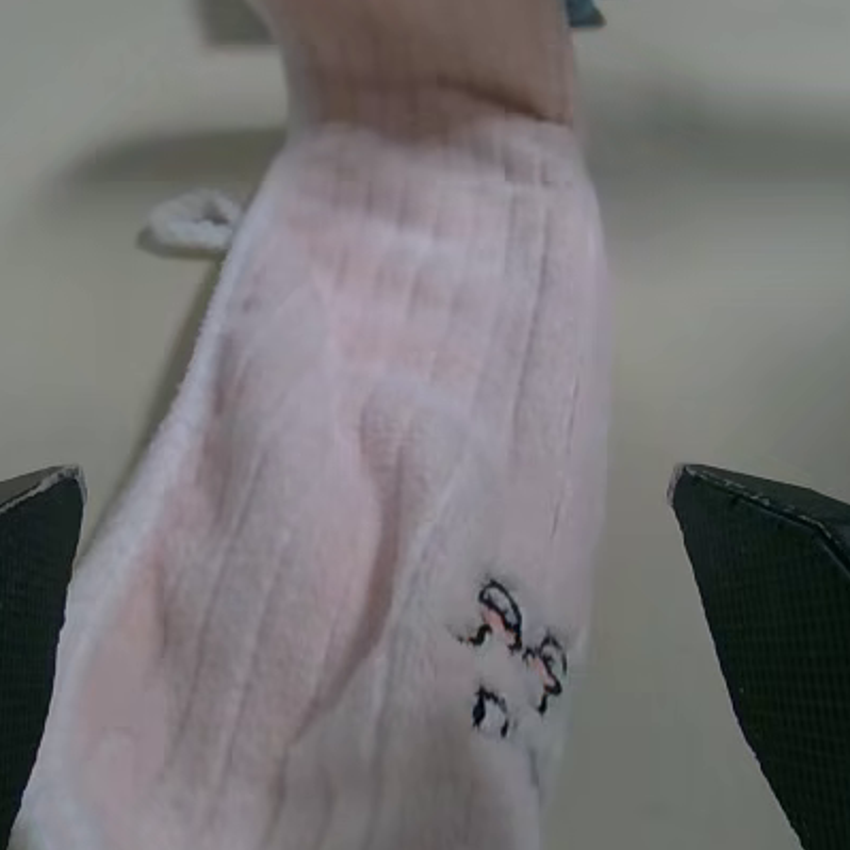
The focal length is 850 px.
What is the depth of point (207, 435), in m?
0.183
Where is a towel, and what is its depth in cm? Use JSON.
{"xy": [322, 648], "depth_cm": 14.1}
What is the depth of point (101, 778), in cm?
13.0
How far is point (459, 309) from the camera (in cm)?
22.9
